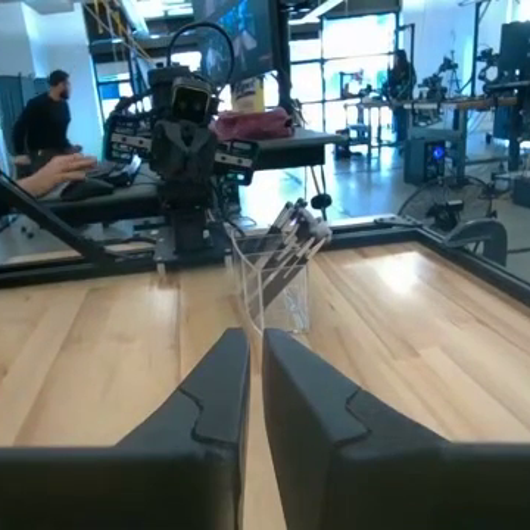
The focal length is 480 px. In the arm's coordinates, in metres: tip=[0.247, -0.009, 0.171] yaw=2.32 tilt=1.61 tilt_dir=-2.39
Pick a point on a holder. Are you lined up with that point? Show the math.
Holder: pixel (280, 273)
Spot straight below the gripper: below the picture
Error right in the picture ~ 0.052 m
Error up in the picture ~ 0.389 m
Picture right, in the arm's axes = (cos(yaw), sin(yaw)) = (cos(2.32), sin(2.32)) = (-0.681, 0.732)
Picture up, in the arm's axes = (-sin(yaw), cos(yaw)) = (-0.732, -0.681)
Move = error right * picture right + error up * picture up = 0.052 * (-0.681, 0.732) + 0.389 * (-0.732, -0.681) = (-0.320, -0.227) m
New position = tip + move = (0.247, -0.009) + (-0.320, -0.227) = (-0.073, -0.236) m
Distance to move = sqrt((-0.320)**2 + (-0.227)**2) = 0.392 m
Lined up (within 0.02 m)? 0.392 >= 0.02, so no
